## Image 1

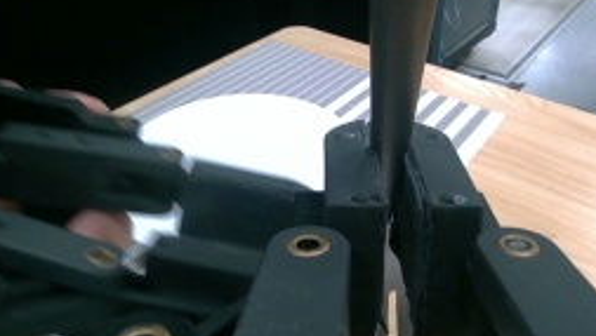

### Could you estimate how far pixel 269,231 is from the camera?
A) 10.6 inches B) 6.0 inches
B

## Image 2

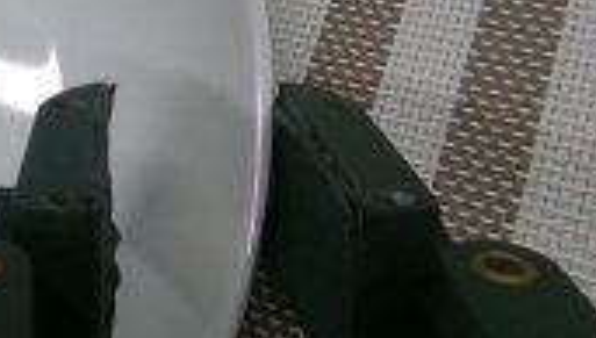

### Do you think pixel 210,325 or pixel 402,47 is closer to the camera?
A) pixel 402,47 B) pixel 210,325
B

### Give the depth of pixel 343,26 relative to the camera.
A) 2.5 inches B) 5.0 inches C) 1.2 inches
B

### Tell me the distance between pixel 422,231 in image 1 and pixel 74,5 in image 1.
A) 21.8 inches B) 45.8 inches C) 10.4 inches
B

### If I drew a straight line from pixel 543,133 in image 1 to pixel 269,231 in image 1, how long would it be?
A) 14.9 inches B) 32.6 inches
A

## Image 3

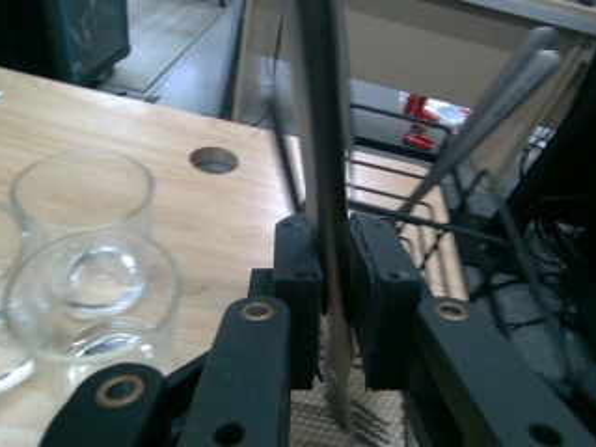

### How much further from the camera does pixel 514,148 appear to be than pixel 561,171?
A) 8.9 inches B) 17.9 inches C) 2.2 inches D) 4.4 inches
B

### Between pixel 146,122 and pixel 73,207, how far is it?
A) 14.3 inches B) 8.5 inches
B

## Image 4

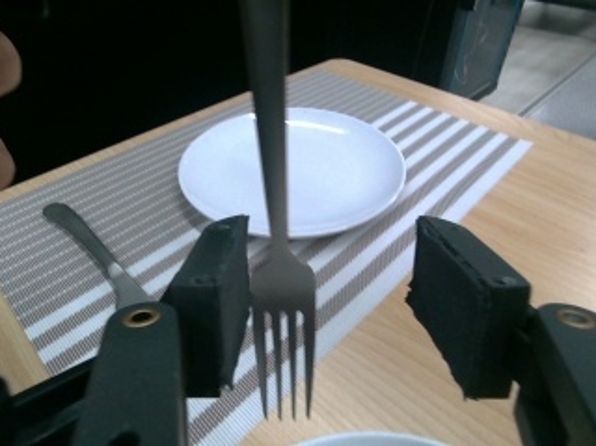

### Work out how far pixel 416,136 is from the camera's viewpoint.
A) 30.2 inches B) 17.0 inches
B

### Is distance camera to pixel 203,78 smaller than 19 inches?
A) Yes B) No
B

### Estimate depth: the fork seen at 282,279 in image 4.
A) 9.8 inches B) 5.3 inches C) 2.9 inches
B

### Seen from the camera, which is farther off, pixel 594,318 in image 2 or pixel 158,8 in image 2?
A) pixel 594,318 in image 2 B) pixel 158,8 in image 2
B

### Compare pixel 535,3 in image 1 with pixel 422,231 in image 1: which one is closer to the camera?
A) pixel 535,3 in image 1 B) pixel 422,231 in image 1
B

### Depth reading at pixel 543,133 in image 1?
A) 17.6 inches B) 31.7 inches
A

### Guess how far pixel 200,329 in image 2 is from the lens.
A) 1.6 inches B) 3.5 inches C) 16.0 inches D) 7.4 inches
B

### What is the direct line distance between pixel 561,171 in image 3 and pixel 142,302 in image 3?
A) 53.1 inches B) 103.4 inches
A

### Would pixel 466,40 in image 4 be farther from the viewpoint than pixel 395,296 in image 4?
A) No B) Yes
B

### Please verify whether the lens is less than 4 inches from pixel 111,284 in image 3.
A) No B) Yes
A

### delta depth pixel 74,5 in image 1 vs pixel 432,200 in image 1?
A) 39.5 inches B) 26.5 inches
A

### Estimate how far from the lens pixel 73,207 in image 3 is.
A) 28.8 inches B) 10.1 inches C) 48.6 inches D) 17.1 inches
B

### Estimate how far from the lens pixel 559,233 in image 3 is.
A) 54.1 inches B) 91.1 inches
A

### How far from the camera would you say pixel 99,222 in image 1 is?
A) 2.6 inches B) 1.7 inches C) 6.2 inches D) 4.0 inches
C

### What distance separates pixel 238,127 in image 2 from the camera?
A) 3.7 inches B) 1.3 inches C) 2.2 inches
A

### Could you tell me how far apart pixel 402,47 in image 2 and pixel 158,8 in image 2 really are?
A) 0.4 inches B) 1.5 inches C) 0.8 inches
B

